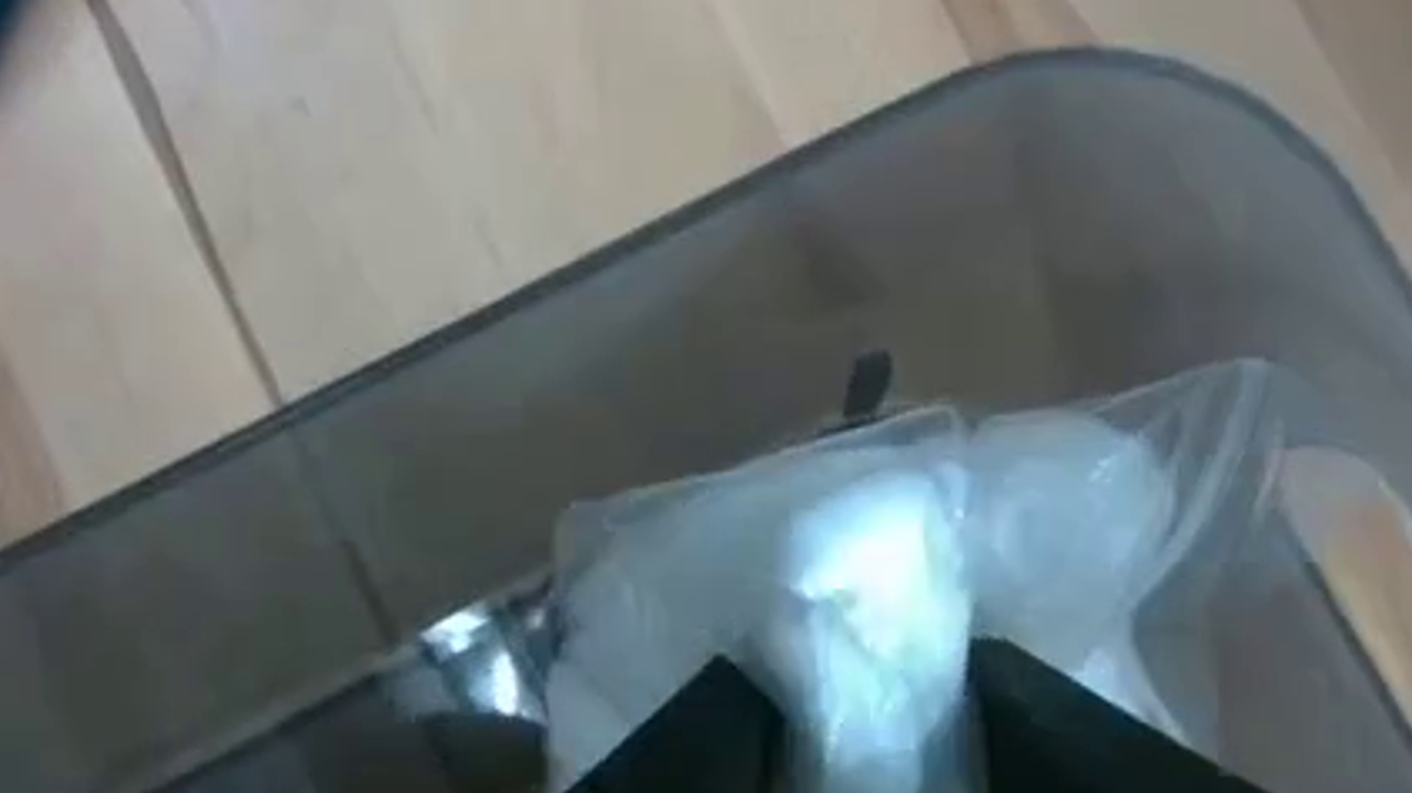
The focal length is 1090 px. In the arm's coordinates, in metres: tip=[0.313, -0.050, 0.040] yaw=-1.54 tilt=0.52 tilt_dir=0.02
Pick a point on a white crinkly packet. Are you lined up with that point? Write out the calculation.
White crinkly packet: at (871, 573)
Spot straight below the gripper: (888, 702)
Gap right in the picture ≈ -0.003 m
Gap up in the picture ≈ 0.011 m
Picture right, in the arm's axes = (cos(yaw), sin(yaw)) = (cos(-1.54), sin(-1.54)) = (0.031, -1.000)
Picture up, in the arm's axes = (-sin(yaw), cos(yaw)) = (1.000, 0.031)
Move = gap right · picture right + gap up · picture up = -0.003 · (0.031, -1.000) + 0.011 · (1.000, 0.031) = (0.011, 0.003) m
Target = tip + move = (0.313, -0.050) + (0.011, 0.003) = (0.324, -0.047) m
Length of the move = √(0.011² + 0.003²) = 0.011 m
Lined up (within 0.02 m)? 0.011 < 0.02, so yes
